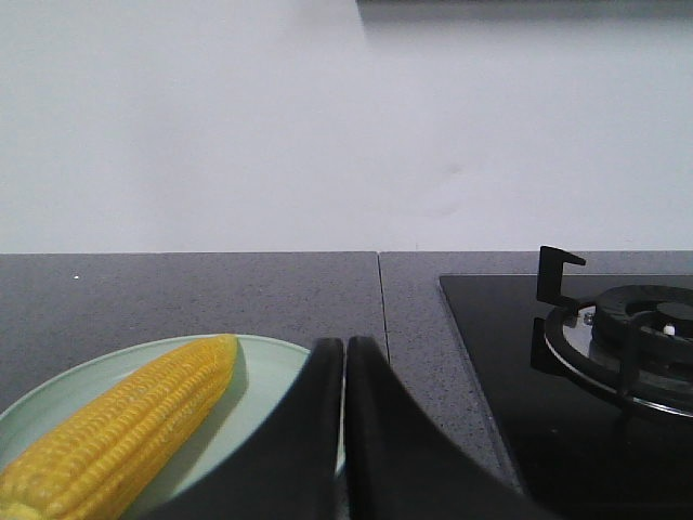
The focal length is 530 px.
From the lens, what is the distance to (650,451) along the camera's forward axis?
298mm

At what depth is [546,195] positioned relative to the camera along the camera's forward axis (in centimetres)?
63.7

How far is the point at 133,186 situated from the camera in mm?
641

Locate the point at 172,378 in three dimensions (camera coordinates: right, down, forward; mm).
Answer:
(-95, 74, 292)

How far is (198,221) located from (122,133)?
0.13m

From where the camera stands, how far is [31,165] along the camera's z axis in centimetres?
63.5

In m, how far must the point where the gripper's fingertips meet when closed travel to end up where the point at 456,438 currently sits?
0.22

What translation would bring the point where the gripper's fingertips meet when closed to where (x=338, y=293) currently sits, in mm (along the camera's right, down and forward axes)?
(-9, 19, 395)

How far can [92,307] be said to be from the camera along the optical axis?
49.1 cm

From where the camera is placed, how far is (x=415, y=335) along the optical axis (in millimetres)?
437

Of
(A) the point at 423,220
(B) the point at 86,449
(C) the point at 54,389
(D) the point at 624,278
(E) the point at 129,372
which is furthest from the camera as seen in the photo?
(A) the point at 423,220

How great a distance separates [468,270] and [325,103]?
246 millimetres

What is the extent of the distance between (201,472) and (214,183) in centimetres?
41.6

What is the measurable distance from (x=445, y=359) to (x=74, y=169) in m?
0.49

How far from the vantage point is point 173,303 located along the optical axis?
498 mm

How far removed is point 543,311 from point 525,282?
0.208 ft

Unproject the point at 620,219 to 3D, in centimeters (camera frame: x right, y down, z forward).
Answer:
(32.6, -2.8, 64.6)

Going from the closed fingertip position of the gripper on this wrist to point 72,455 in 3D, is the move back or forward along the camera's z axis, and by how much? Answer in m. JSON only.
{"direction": "forward", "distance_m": 0.105}

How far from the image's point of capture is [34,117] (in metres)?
0.62

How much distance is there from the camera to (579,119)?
607 millimetres

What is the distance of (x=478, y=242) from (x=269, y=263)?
0.26 metres

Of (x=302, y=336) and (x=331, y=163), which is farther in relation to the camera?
(x=331, y=163)

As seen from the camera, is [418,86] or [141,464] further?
[418,86]

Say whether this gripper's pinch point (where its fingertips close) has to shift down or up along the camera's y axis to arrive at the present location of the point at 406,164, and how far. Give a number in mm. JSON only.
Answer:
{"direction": "up", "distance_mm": 122}

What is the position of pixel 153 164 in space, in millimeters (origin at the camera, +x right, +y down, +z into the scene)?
(-229, -93, 632)

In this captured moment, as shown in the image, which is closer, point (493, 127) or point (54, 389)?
point (54, 389)

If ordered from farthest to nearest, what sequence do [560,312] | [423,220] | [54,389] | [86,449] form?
1. [423,220]
2. [560,312]
3. [54,389]
4. [86,449]
